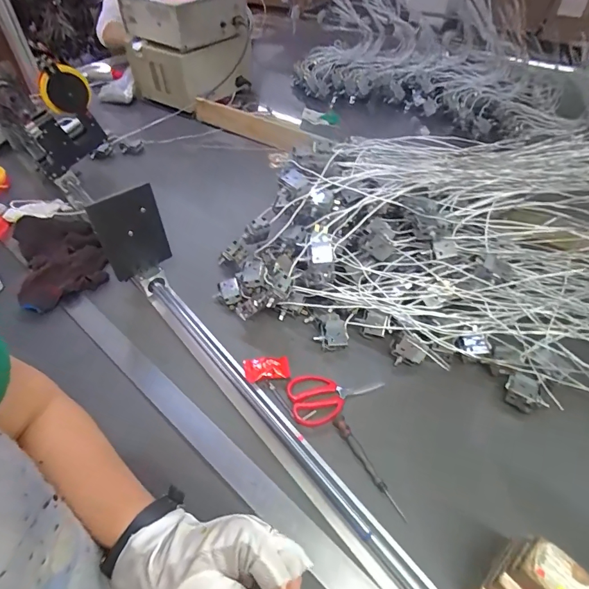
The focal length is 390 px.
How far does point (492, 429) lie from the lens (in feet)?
1.773

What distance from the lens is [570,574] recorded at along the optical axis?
1.060ft

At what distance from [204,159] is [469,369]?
32.38 inches

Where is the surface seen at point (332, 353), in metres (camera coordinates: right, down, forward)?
(0.060, 0.094, 0.621)

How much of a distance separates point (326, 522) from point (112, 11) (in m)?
1.890

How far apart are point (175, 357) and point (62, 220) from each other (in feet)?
1.442

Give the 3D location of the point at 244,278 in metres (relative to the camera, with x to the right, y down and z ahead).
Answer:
(-0.082, -0.026, 0.645)

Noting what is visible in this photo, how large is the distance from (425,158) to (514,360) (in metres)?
0.396

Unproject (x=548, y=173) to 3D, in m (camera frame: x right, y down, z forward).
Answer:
(0.422, -0.201, 0.648)

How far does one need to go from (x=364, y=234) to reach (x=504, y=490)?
0.404m

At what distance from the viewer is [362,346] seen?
63.0cm

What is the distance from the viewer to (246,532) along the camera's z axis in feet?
0.913

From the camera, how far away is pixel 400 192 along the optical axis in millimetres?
673

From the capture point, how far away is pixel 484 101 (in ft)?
4.017

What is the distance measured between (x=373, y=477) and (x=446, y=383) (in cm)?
18.7

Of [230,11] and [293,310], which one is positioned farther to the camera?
[230,11]

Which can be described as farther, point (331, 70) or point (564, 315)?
point (331, 70)

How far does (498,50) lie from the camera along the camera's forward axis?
1160mm

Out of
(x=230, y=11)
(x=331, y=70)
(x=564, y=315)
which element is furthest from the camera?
(x=331, y=70)

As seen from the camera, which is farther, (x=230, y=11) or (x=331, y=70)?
(x=331, y=70)

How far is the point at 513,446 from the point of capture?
1.723 feet

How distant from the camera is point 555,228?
65.5cm

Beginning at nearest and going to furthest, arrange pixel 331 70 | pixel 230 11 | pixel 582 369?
pixel 582 369
pixel 230 11
pixel 331 70
